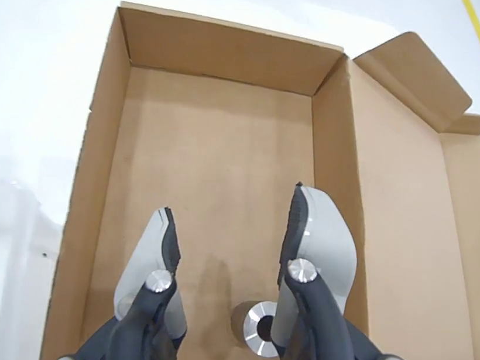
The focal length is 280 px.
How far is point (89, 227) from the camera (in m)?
0.22
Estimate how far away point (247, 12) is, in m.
0.34
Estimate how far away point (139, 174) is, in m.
0.26
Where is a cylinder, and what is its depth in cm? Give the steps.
Location: (252, 318)
Edges: (253, 301), (255, 352)
Size in pixels = √((255 − 253)² + (352 − 301)²) = 51 px
True size ≈ 3.5 cm
Distance from the camera = focal length × true size / size in pixels = 280 × 3.5 / 51 = 19.2 cm
